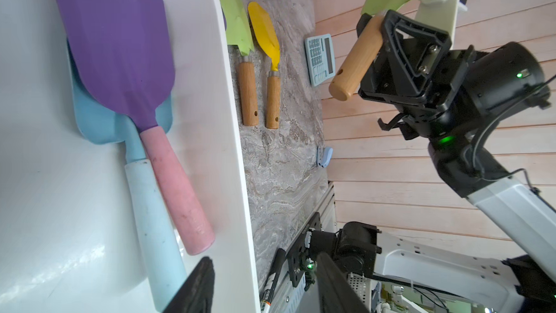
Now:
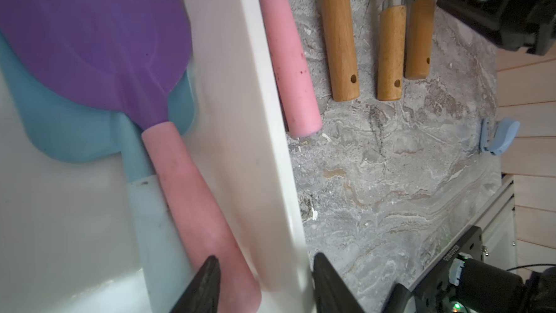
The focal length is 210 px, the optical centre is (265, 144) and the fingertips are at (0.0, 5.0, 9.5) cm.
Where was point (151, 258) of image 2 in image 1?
[149, 211]
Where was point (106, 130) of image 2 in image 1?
[111, 126]
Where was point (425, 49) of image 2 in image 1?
[289, 101]
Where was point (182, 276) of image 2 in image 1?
[167, 224]
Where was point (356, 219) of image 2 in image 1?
[255, 204]
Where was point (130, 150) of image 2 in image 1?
[134, 141]
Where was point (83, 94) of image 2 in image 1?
[109, 102]
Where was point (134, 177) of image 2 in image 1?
[137, 158]
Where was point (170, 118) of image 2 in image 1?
[158, 124]
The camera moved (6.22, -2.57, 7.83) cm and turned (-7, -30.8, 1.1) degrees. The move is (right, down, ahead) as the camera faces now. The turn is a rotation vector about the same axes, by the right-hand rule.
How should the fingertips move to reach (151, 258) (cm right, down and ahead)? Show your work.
In image 1: (149, 211)
Lens distortion: small
With the camera's turn undone = (149, 211) rotated by (7, 30.8, -1.1) degrees = (274, 178)
Parallax in x = 274 - 151 = 123 px
Pixels from centre = 274 - 265 = 9 px
Depth = (focal length × move right - pixels from centre × move ahead) / parallax = (210 × 6.22 - 9 × 7.83) / 123 = (1306.2 - 70.47) / 123 = 1235.73 / 123 = 10.0 cm
Right of the camera ≈ -5.4 cm
Down from the camera ≈ 5.0 cm
From the fingertips = (right, down, depth) - fingertips = (-5.4, 5.0, 10.0) - (0.0, 5.0, 9.5) = (-5.4, 0.0, 0.5) cm
Would closing now pinch that exact spot? no
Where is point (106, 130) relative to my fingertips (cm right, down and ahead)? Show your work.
In image 1: (111, 126)
Lens distortion: small
With the camera's turn undone = (111, 126) rotated by (7, 30.8, -1.1) degrees = (244, 107)
Parallax in x = 244 - 106 = 138 px
Pixels from centre = 244 - 265 = -21 px
Depth = (focal length × move right - pixels from centre × move ahead) / parallax = (210 × 6.22 - (-21) × 7.83) / 138 = (1306.2 - (-164.43)) / 138 = 1470.63 / 138 = 10.7 cm
Right of the camera = (x - centre x) × depth / focal length = (106 - 265) × 10.7 / 210 = -8.1 cm
Down from the camera = (y - centre y) × depth / focal length = (130 - 144) × 10.7 / 210 = -0.7 cm
From the fingertips = (right, down, depth) - fingertips = (-8.1, -0.7, 10.7) - (0.0, 5.0, 9.5) = (-8.1, -5.7, 1.2) cm
Would closing now pinch that exact spot? no
